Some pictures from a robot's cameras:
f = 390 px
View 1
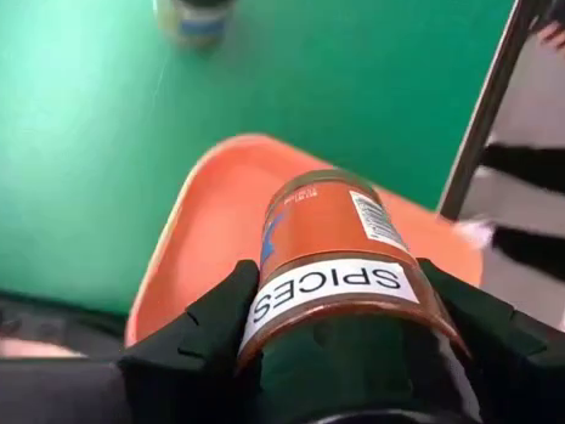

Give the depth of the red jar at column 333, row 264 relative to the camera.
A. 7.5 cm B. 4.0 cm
A
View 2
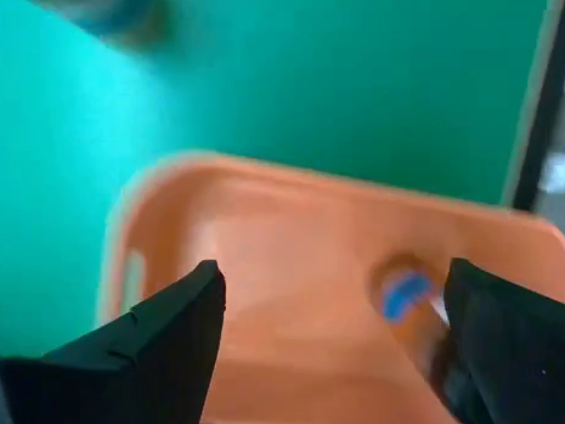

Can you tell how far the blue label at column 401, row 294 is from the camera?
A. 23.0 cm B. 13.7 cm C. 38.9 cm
A
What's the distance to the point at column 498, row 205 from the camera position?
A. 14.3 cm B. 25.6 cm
B
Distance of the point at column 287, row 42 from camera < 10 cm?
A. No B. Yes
A
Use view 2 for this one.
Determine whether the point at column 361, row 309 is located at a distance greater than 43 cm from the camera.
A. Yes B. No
B
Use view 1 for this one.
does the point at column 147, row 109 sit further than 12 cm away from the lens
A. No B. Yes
B
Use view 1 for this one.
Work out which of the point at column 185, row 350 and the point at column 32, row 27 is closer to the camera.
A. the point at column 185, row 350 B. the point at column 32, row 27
A
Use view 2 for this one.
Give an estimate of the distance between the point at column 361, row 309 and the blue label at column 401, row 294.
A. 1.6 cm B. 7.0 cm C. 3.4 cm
C
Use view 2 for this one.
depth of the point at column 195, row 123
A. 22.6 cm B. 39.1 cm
A
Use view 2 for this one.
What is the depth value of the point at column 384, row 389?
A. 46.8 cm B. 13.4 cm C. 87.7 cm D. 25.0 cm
D
